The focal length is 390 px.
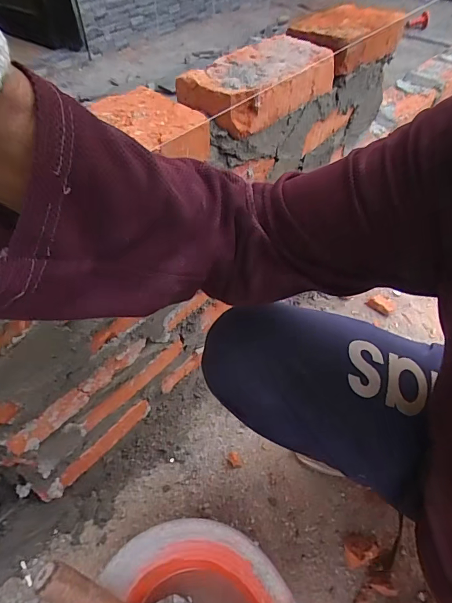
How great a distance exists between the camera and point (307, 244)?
10.26 inches

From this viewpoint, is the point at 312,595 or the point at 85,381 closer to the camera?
the point at 85,381

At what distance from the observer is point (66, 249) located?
0.621ft

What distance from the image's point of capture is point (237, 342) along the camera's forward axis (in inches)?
13.95

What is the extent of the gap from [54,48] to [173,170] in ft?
6.153

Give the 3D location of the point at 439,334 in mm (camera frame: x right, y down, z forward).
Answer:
(290, 44, 528)

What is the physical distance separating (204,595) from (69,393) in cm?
30.4

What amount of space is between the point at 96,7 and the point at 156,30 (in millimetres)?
329

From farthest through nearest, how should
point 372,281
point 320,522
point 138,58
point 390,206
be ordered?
point 138,58, point 320,522, point 372,281, point 390,206

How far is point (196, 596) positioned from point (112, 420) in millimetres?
247

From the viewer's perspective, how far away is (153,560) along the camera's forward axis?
463 mm

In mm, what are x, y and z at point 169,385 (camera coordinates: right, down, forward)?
(-94, 139, 644)

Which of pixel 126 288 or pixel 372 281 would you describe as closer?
pixel 126 288

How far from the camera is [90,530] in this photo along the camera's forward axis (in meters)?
0.581

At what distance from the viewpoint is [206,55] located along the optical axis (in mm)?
1727

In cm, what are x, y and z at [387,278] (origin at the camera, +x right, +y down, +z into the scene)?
(11.4, -1.6, 27.5)

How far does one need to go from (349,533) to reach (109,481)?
37.8 cm

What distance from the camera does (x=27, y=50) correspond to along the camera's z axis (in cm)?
153.3

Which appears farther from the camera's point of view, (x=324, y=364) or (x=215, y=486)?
(x=215, y=486)

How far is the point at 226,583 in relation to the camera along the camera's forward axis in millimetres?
492

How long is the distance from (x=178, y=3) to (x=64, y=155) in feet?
6.836

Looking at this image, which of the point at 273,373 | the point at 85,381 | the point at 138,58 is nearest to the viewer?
the point at 273,373

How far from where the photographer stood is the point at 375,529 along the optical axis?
1.935 feet
